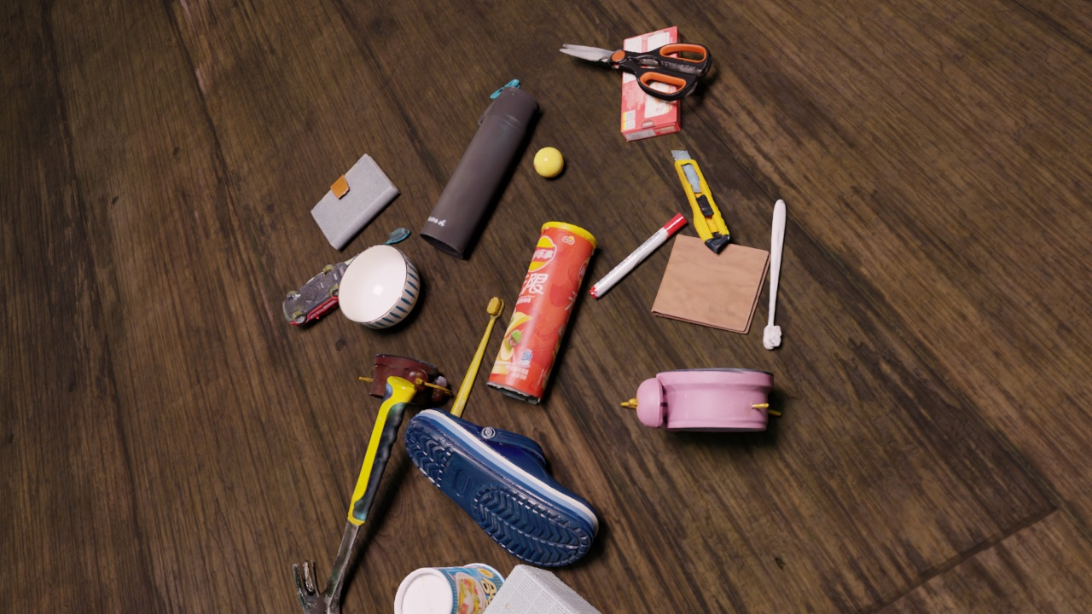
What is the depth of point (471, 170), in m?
1.059
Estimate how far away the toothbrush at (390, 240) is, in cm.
116.5
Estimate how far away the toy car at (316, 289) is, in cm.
114.8
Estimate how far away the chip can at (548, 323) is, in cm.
95.3
